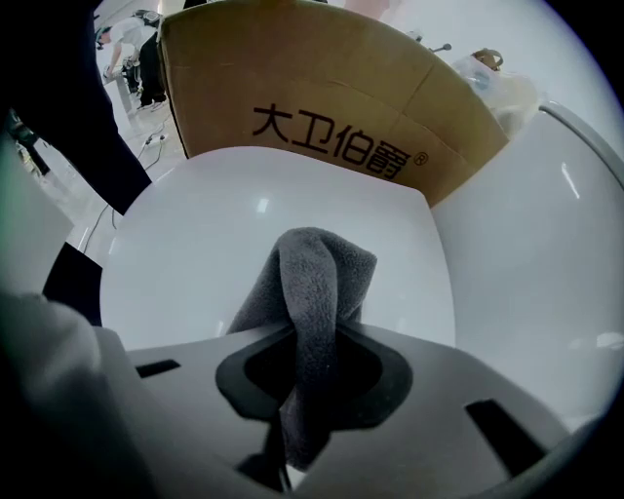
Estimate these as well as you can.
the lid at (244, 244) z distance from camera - 0.140 m.
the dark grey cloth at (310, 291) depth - 0.093 m.
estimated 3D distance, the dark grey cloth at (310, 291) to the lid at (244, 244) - 0.089 m.
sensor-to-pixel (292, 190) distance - 0.176 m.
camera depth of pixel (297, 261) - 0.098 m.
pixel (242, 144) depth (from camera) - 0.278 m.
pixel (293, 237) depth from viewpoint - 0.106 m.
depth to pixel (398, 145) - 0.240 m.
